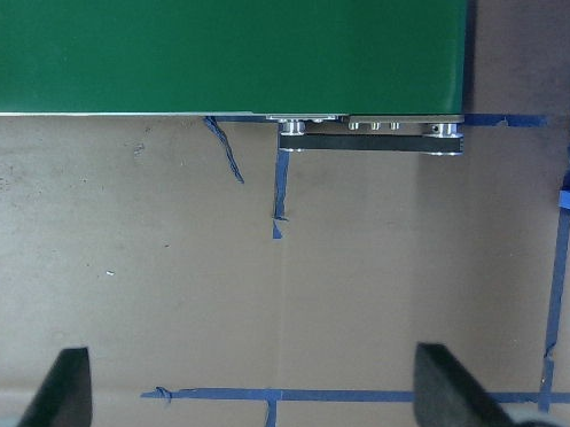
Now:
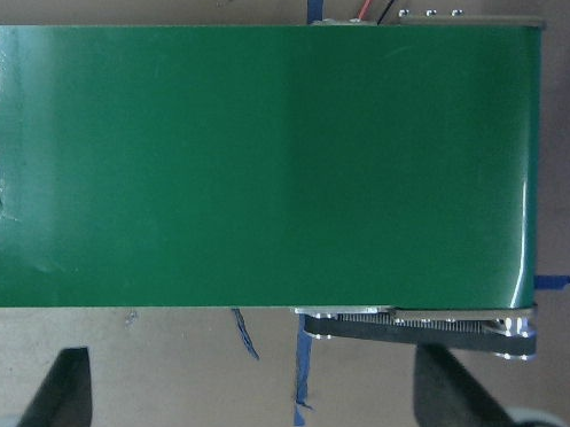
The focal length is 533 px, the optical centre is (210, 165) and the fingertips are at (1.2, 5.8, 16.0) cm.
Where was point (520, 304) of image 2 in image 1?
[450, 111]
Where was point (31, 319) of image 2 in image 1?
[56, 151]
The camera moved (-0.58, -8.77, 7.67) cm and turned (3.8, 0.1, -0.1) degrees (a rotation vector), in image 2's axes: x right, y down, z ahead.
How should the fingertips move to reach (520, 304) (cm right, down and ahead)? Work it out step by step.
In image 1: (450, 111)
Lens distortion: small
With the camera's turn undone = (450, 111) rotated by (-3.8, -0.1, 0.1) degrees = (448, 147)
Disparity in y = 147 − 304 = -157 px
Pixels from centre = 147 − 165 = -18 px
Depth = (focal length × move down − pixels from centre × move ahead) ÷ disparity = (533 × (-8.77) − (-18) × 7.67) ÷ (-157) = (-4674.41 − (-138.06)) ÷ (-157) = -4536.35 ÷ (-157) = 28.9 cm
Right of the camera = (x − centre x) × depth ÷ focal length = (520 − 210) × 28.9 ÷ 533 = 16.8 cm
Down from the camera = (y − centre y) × depth ÷ focal length = (304 − 165) × 28.9 ÷ 533 = 7.5 cm
Offset = (right, down, depth) − fingertips = (16.8, 7.5, 28.9) − (1.2, 5.8, 16.0) = (15.6, 1.7, 12.9) cm
Between the fingers? no
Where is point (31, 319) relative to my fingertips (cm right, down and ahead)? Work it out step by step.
In image 1: (56, 151)
Lens distortion: small
With the camera's turn undone = (56, 151) rotated by (-3.8, -0.1, 0.1) degrees = (55, 186)
Disparity in y = 186 − 319 = -133 px
Pixels from centre = 186 − 165 = 21 px
Depth = (focal length × move down − pixels from centre × move ahead) ÷ disparity = (533 × (-8.77) − 21 × 7.67) ÷ (-133) = (-4674.41 − 161.07) ÷ (-133) = -4835.48 ÷ (-133) = 36.4 cm
Right of the camera = (x − centre x) × depth ÷ focal length = (31 − 210) × 36.4 ÷ 533 = -12.2 cm
Down from the camera = (y − centre y) × depth ÷ focal length = (319 − 165) × 36.4 ÷ 533 = 10.5 cm
Offset = (right, down, depth) − fingertips = (-12.2, 10.5, 36.4) − (1.2, 5.8, 16.0) = (-13.4, 4.7, 20.4) cm
Between the fingers? no
